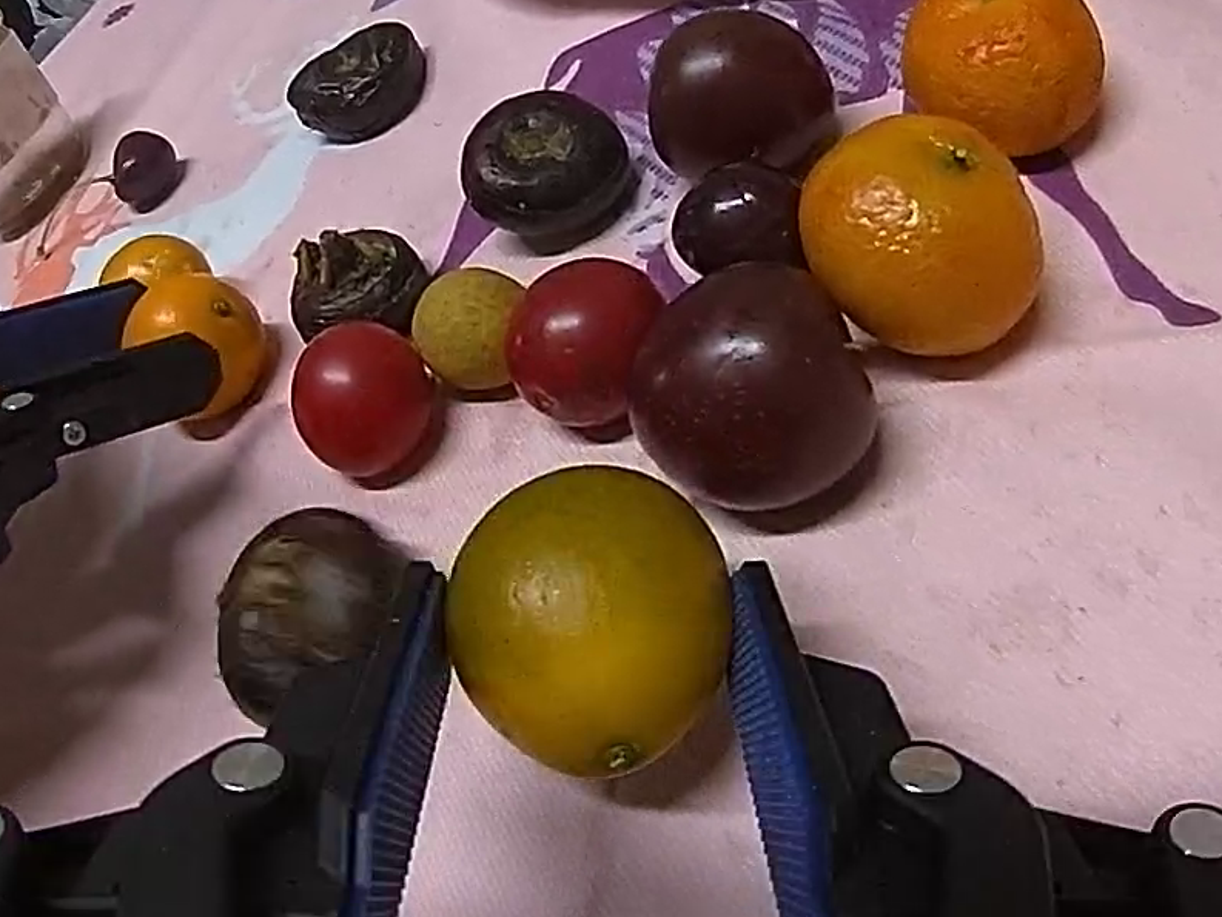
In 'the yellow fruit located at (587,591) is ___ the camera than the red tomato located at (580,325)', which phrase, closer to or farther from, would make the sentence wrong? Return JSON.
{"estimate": "farther from"}

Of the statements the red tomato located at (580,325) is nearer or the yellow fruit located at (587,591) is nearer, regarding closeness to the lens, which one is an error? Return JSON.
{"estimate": "the red tomato is nearer"}

